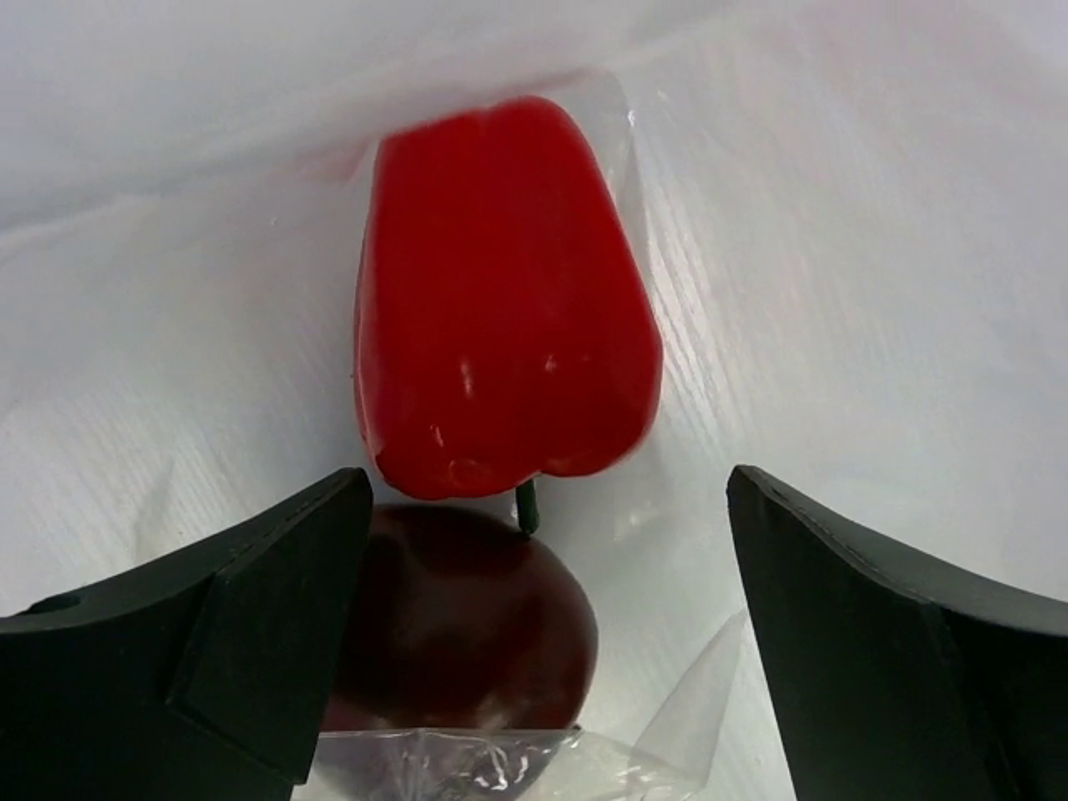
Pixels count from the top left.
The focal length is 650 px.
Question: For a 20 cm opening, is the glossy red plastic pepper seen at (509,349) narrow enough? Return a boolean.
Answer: true

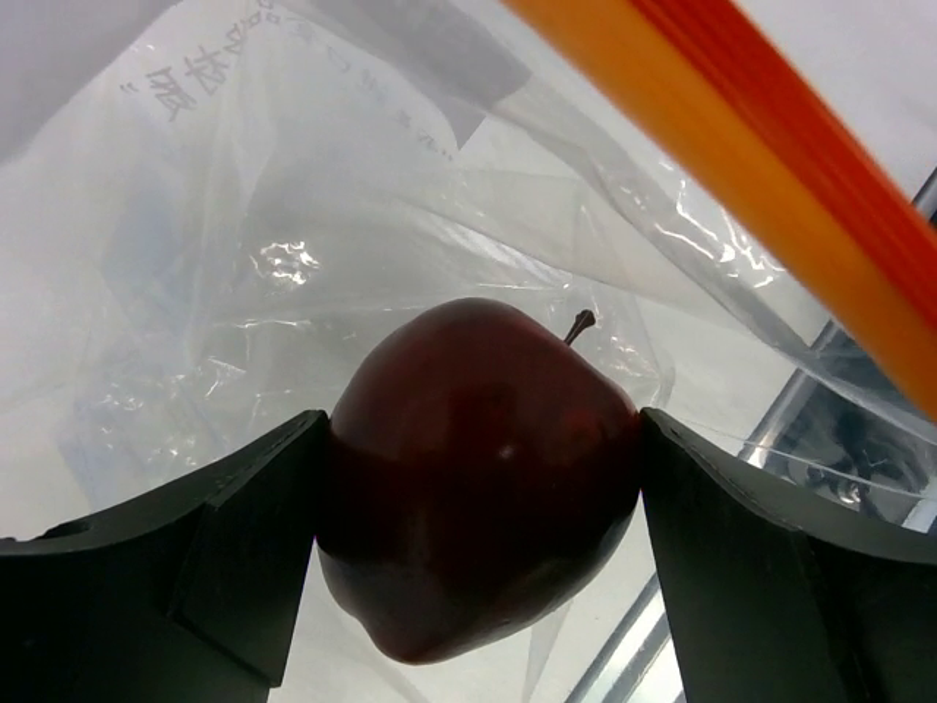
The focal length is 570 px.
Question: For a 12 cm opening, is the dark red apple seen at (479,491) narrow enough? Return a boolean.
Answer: true

